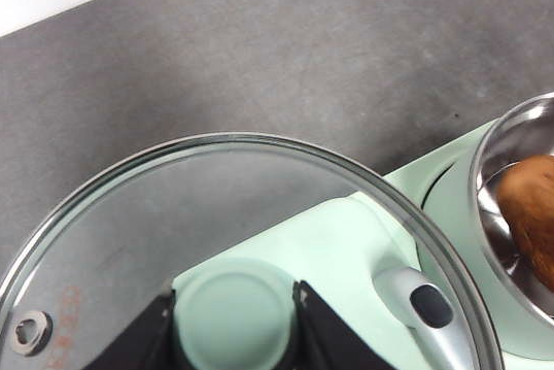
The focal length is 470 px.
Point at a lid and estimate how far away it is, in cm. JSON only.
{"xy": [270, 208], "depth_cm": 34.7}
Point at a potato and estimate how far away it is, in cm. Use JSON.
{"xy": [528, 185], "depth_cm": 28.4}
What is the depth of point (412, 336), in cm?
28.7
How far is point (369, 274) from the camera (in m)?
0.300
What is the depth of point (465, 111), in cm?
44.1
